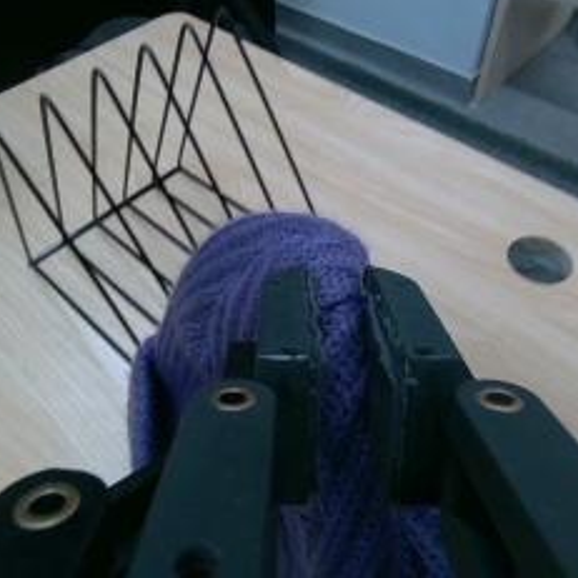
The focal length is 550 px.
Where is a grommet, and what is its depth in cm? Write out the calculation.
Location: (539, 258)
Opposite edges: (509, 252), (572, 268)
Size in pixels = √((572 - 509)² + (268 - 252)²) = 65 px
Actual size ≈ 4.8 cm
Depth = focal length × actual size / size in pixels = 550 × 4.8 / 65 = 40.6 cm
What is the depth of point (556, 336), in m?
0.380
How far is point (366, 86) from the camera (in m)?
1.611
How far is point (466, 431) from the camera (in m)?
0.067
